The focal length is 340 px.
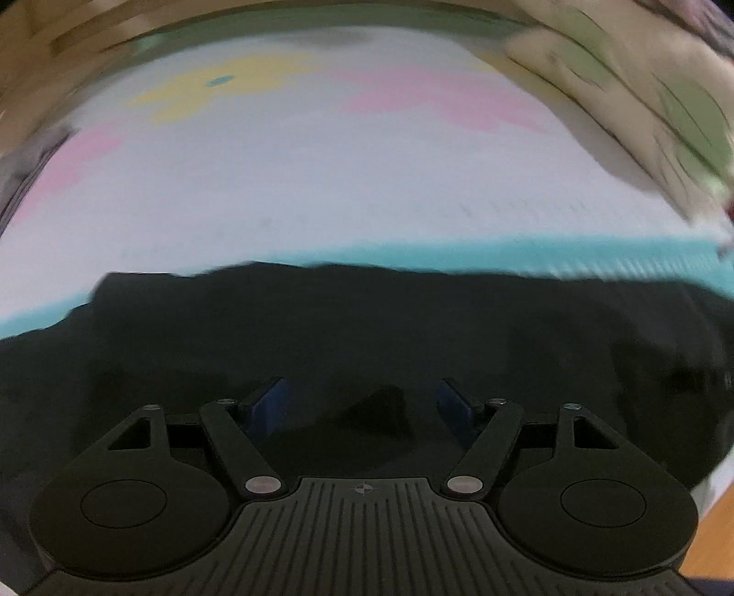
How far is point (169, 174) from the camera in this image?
0.301 m

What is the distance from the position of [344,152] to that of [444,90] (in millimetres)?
246

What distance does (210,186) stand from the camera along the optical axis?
0.287 metres

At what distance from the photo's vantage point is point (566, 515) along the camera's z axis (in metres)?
0.048

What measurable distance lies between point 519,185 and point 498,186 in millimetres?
27

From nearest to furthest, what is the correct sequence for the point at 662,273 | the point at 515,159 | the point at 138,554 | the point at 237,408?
the point at 138,554 → the point at 237,408 → the point at 662,273 → the point at 515,159

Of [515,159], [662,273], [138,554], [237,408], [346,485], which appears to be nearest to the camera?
[138,554]

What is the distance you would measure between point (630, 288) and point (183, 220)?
39.7cm

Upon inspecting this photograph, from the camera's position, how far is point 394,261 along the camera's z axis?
0.792 feet

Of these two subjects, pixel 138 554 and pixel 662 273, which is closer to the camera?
pixel 138 554

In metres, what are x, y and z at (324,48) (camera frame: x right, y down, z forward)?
(-0.082, -0.516, 0.530)

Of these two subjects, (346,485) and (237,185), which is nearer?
(346,485)

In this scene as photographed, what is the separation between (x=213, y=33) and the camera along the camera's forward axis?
650mm

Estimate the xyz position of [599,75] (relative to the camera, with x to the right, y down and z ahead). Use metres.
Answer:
(0.389, -0.395, 0.373)

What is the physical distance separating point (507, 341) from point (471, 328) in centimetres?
2.5

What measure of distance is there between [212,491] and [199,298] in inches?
6.82

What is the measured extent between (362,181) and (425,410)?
0.205 m

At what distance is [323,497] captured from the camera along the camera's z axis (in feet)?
0.196

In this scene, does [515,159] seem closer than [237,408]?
No

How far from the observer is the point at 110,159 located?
12.96 inches

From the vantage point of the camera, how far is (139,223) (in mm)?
261

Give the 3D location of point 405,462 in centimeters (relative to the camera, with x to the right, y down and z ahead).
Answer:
(2.0, 7.5, 16.0)

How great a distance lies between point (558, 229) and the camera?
275mm
